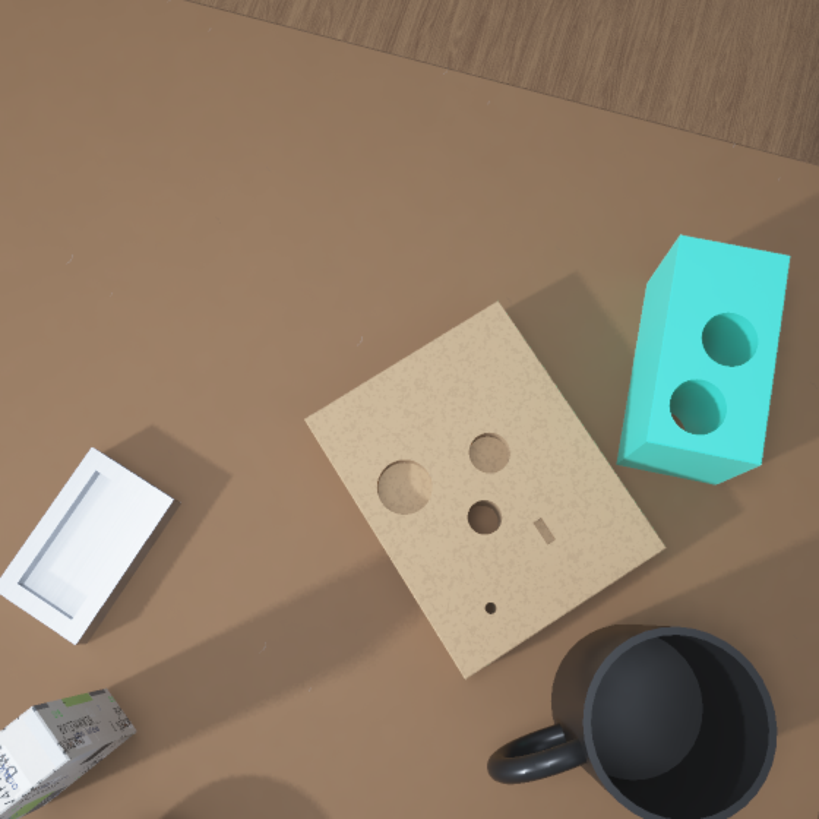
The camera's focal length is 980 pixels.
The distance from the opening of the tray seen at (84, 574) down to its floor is 0.3 in.
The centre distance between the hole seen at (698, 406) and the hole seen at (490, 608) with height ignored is 4.7 in.
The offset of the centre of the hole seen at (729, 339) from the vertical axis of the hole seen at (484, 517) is 5.0 in.
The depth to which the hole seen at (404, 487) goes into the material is 0.3 in.
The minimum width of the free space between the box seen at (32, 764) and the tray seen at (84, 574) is 0.9 in.
